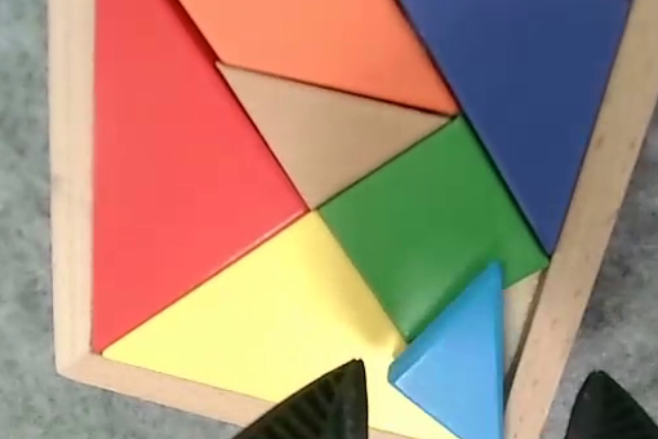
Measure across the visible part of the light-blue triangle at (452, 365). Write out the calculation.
Physical size ≈ 2.7 cm
Endpoints: (391, 365), (503, 365)
Apparent size = 503 - 391 = 112 px
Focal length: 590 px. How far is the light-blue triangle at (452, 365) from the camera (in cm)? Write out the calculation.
Distance from the camera = focal length × physical size / apparent size = 590 × 2.7 / 112 = 14.2 cm
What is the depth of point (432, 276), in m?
0.139
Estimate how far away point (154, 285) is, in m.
0.159
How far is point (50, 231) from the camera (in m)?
0.163
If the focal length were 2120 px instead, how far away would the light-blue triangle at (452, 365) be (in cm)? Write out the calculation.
Distance from the camera = focal length × physical size / apparent size = 2120 × 2.7 / 112 = 51.1 cm
